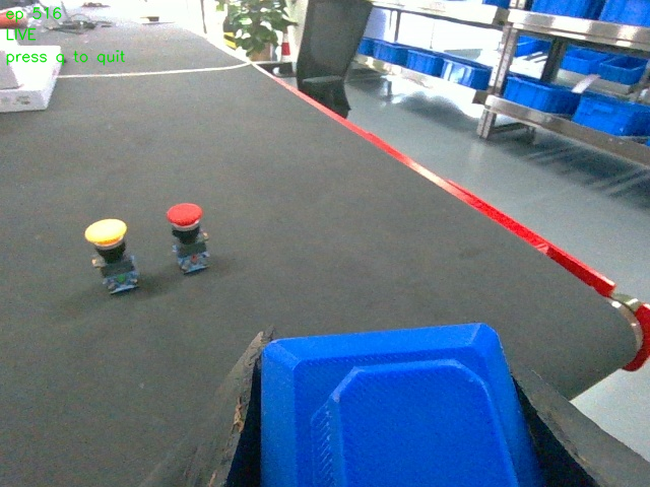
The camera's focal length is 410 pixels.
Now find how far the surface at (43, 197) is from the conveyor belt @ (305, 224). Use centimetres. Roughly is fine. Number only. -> 41
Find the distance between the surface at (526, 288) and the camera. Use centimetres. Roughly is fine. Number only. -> 51
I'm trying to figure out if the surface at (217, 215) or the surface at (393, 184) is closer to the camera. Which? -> surface at (217, 215)
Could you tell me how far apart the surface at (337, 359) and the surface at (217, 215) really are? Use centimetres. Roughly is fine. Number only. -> 58
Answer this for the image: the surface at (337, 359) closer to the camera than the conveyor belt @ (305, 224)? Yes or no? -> yes
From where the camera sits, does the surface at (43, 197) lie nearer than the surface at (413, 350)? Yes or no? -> no
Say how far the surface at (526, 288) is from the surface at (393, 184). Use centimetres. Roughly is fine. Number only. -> 31
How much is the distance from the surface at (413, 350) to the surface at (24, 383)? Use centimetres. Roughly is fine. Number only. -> 42
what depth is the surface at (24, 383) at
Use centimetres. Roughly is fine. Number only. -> 36
